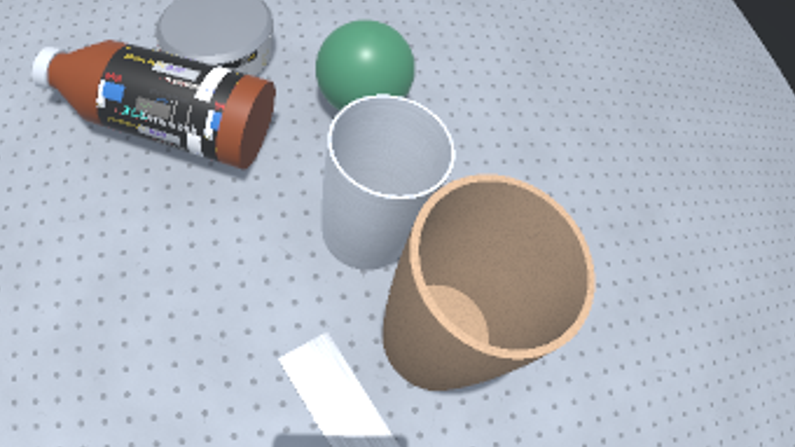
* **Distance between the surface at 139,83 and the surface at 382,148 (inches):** 5.9
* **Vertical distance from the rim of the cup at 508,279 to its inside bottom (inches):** 4.1
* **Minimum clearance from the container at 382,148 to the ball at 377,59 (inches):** 1.7
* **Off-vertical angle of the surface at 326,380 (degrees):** 90
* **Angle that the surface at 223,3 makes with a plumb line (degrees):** 90
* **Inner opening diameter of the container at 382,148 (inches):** 2.3
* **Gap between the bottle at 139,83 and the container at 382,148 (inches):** 2.1
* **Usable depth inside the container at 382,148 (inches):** 3.5
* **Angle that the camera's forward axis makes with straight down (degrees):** 30
